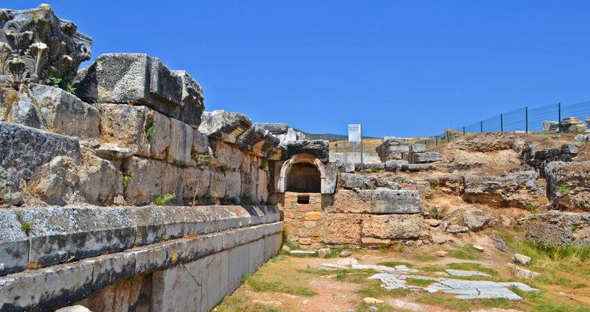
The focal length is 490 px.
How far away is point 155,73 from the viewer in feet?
15.1

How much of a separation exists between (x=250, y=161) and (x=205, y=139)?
8.38 feet

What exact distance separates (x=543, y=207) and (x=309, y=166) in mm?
5498

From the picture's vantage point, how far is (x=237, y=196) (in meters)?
7.62

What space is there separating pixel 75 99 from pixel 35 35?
0.56 m

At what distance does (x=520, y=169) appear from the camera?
14.1 meters

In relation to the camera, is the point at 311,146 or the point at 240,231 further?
the point at 311,146

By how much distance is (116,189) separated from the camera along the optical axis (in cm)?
416

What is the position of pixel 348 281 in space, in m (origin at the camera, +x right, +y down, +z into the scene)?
(0.81, 1.90, 7.48)

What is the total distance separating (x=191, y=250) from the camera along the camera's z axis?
4.81m

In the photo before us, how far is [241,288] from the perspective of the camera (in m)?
6.64

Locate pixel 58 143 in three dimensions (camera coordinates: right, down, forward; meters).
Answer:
(-1.63, -0.08, 3.40)

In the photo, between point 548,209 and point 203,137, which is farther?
point 548,209

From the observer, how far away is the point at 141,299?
4016 millimetres

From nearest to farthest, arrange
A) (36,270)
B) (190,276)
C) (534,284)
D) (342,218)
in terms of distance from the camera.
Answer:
(36,270), (190,276), (534,284), (342,218)

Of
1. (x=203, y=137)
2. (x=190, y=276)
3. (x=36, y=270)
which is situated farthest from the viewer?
(x=203, y=137)

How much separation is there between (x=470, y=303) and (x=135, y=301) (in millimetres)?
4144

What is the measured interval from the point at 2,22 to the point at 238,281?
4.19 meters

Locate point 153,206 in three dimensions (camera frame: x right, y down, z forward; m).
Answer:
(-1.33, 0.47, 4.66)

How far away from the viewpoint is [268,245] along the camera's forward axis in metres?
8.77

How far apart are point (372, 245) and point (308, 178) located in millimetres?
2407

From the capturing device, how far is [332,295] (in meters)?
6.57

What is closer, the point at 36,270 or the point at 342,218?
the point at 36,270
